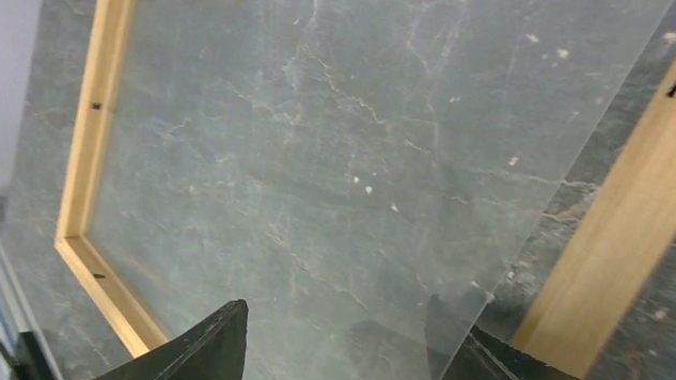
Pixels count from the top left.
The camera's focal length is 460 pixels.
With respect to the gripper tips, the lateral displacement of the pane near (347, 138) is 0.004 m to the right.
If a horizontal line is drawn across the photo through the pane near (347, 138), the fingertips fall below it.
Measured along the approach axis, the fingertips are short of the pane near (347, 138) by 0.071 m.
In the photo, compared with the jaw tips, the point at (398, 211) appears higher.
